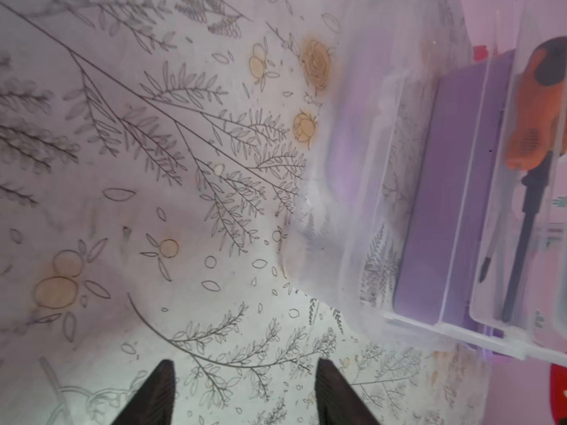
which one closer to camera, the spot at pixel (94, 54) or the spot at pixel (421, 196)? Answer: the spot at pixel (94, 54)
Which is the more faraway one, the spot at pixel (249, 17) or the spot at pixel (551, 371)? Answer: the spot at pixel (551, 371)
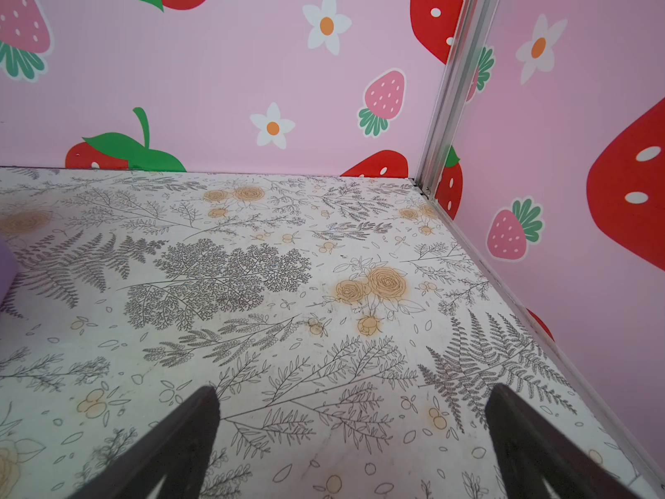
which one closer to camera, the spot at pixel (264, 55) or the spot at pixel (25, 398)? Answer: the spot at pixel (25, 398)
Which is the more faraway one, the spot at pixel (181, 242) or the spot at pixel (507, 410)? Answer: the spot at pixel (181, 242)
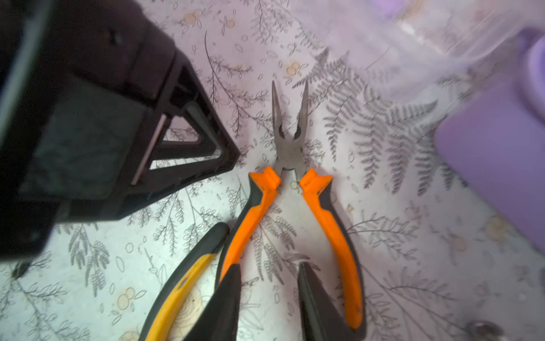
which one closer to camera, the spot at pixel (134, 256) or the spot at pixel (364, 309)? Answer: the spot at pixel (364, 309)
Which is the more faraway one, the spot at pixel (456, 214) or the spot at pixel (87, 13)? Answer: the spot at pixel (456, 214)
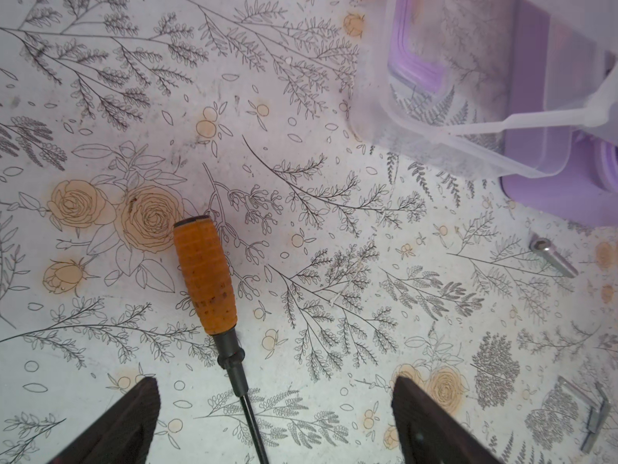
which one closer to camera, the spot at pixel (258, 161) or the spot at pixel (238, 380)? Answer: the spot at pixel (238, 380)
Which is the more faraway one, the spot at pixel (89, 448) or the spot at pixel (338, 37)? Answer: the spot at pixel (338, 37)
